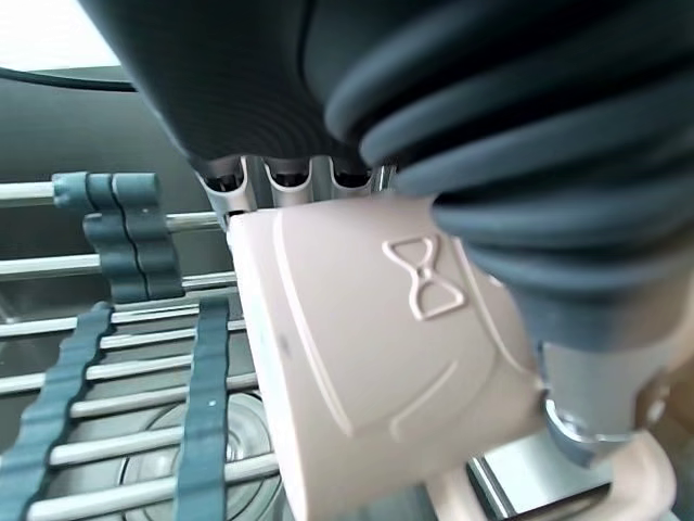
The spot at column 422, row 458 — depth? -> Close to 3.3in.
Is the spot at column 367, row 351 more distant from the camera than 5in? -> nope
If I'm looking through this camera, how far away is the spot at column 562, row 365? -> About 3.1in from the camera.
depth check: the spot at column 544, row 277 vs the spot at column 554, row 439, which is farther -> The spot at column 554, row 439, it's more distant.
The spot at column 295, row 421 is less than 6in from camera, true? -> yep
